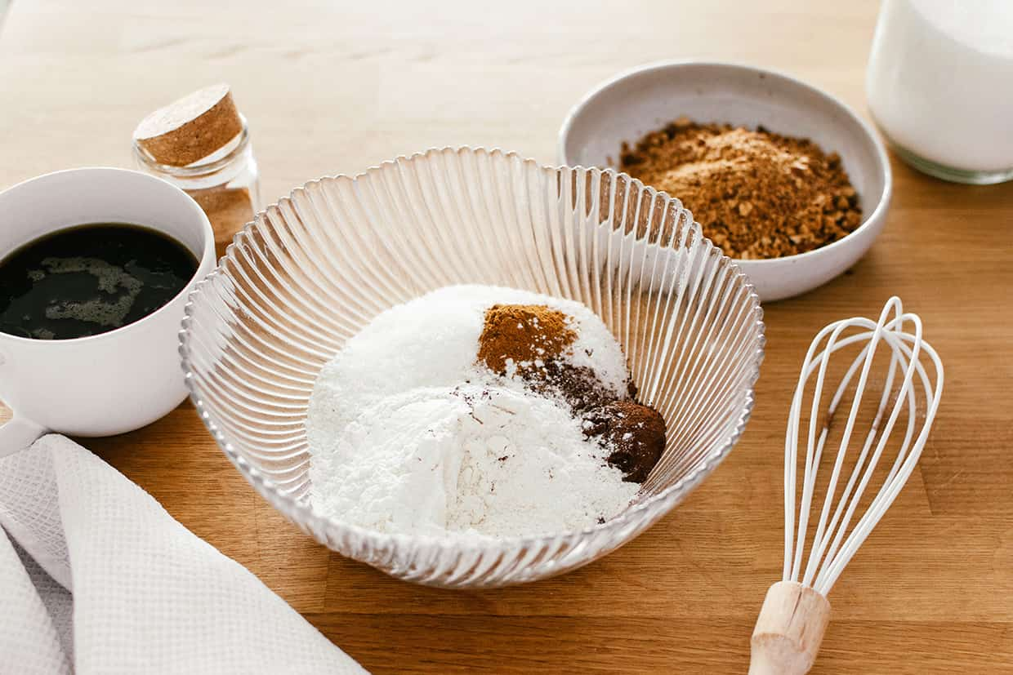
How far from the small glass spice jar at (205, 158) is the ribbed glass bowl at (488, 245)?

Straight line: 13.1 cm.

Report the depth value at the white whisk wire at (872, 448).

65.5 cm.

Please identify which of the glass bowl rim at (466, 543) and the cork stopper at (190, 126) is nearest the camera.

The glass bowl rim, I think.

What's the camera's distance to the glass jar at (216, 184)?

Looks like 70.8 cm.

